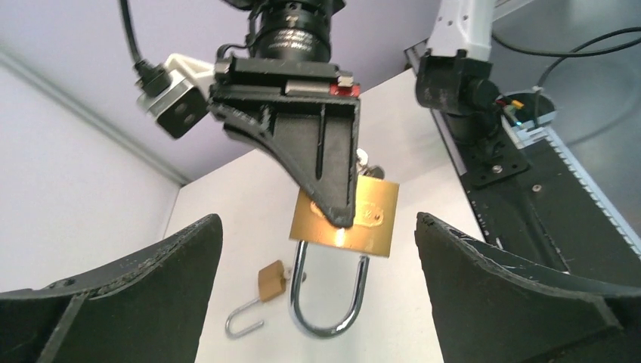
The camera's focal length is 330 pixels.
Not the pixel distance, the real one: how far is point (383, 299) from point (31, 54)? approx. 0.869 m
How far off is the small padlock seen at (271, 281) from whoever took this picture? approx. 0.532 m
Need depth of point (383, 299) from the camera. approx. 0.429 m
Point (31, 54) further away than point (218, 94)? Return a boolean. true
